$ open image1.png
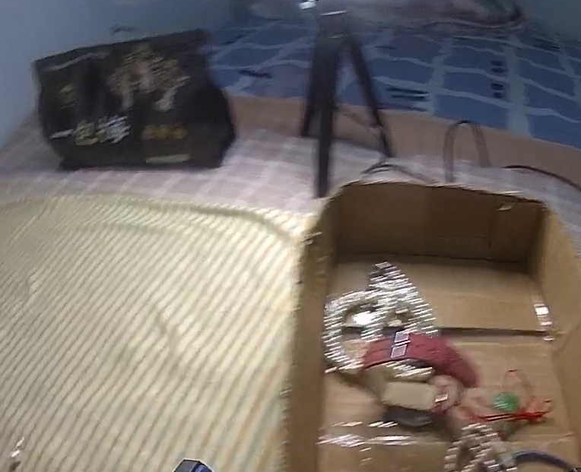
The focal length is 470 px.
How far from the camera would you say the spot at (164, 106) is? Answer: 481 mm
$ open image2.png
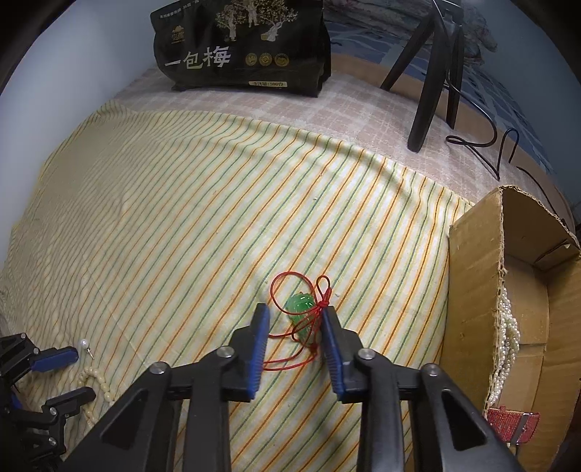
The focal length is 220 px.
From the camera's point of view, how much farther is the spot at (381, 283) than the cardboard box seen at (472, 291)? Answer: 40 mm
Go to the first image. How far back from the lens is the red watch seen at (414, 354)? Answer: 222 mm
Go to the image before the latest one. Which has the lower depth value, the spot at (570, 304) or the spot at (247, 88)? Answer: the spot at (570, 304)
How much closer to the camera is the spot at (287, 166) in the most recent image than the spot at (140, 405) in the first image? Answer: 117 mm
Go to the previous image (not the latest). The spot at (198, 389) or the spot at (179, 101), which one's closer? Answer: the spot at (198, 389)
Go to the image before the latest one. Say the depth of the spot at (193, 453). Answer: 249 mm
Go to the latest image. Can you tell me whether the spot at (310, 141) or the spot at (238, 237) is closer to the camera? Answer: the spot at (238, 237)
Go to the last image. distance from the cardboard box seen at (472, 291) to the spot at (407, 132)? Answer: 182 mm
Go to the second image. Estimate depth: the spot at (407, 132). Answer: 190 mm
